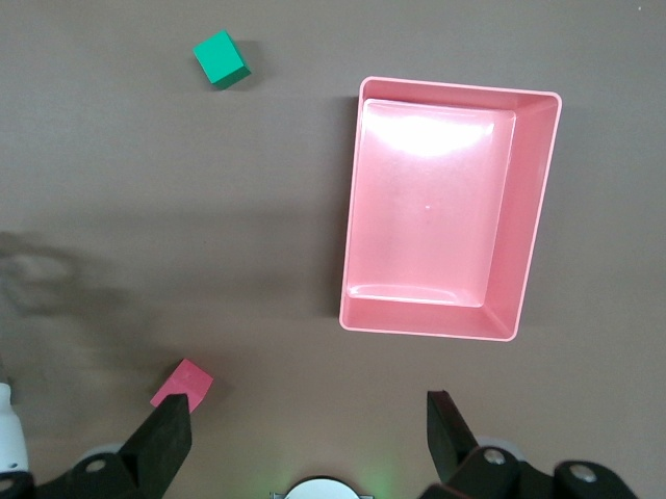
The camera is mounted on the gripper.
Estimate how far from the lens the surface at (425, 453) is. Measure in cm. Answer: It's roughly 70.7 centimetres from the lens.
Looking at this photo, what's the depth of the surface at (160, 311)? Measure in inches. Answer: Looks like 25.4 inches.
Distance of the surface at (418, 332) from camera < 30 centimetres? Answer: no
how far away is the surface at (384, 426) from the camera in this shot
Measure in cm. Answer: I'd say 69.4 centimetres.
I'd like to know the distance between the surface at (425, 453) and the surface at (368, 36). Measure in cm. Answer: Around 68.0 centimetres.
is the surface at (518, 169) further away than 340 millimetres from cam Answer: yes
